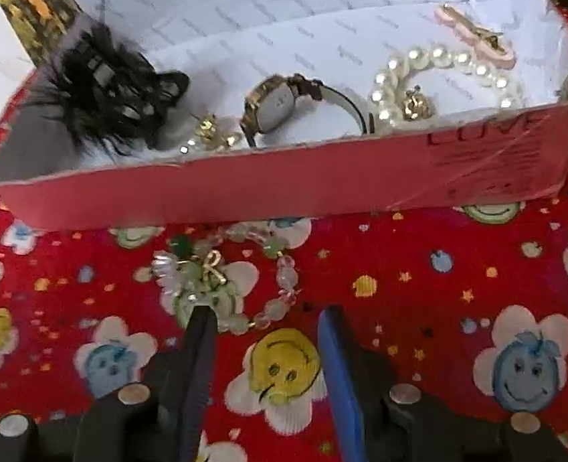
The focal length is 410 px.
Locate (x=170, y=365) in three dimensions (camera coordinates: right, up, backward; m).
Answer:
(-0.026, -0.032, -0.091)

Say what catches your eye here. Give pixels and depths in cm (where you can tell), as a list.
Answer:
- gold watch [282,100]: 18.7 cm
- clear-and-green bead bracelet [228,278]
- pearl bracelet [449,71]
- black feather hairpiece [108,90]: 17.7 cm
- red smiley-flower cloth [563,352]: 11.5 cm
- pink clip [476,30]: 19.0 cm

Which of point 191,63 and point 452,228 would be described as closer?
point 452,228

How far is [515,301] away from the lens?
5.12 inches

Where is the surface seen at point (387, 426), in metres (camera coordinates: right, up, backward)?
(0.022, -0.040, -0.076)

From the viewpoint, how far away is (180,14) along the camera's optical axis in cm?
25.8

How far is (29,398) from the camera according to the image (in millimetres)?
157

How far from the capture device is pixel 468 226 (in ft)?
0.489

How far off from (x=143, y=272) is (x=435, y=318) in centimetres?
12.4

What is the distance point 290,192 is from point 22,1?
31.5cm

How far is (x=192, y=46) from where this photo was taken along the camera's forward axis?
0.268 m

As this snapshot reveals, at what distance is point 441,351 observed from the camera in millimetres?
130

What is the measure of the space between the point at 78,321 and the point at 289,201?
0.112 metres

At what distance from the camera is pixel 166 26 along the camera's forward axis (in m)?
0.266

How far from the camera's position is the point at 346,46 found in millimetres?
222

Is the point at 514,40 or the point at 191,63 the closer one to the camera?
the point at 514,40

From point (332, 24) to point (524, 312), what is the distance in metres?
0.203

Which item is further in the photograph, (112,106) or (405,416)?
(112,106)
